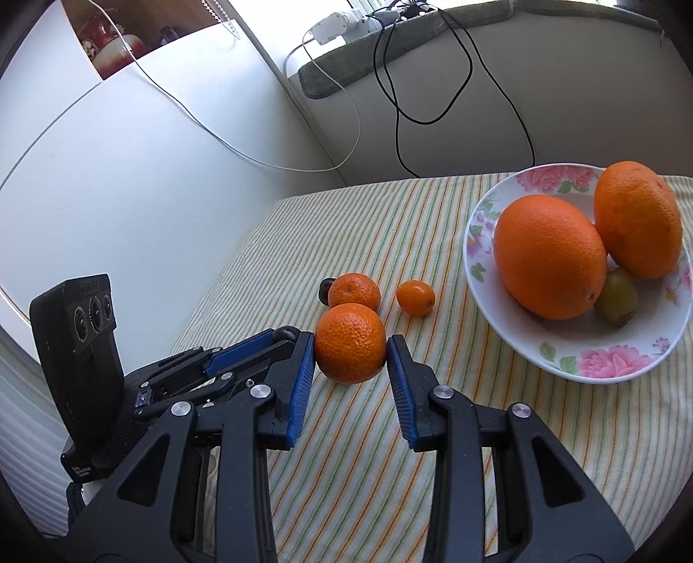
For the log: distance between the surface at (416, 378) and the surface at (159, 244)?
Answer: 15.1 inches.
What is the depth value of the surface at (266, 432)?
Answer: 2.5 inches.
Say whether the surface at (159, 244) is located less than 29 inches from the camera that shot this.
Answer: Yes.
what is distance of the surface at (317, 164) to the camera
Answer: 21.8 inches.
